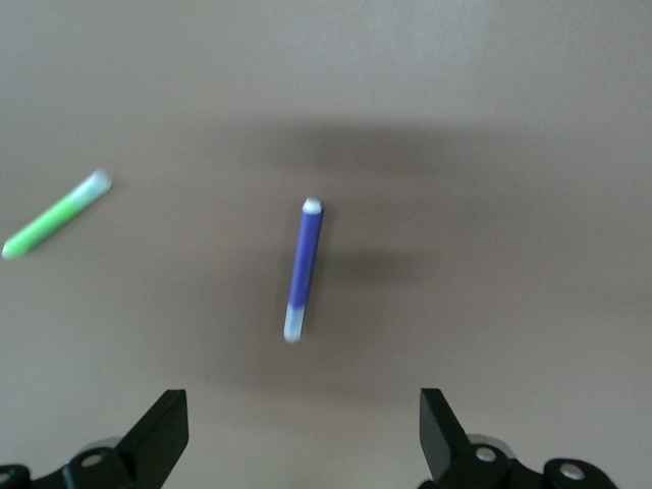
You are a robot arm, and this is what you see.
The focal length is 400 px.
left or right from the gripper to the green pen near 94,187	left
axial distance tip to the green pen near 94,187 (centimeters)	17
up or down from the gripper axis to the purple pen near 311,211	up
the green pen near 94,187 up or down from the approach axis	up
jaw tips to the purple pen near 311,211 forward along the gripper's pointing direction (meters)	0.15
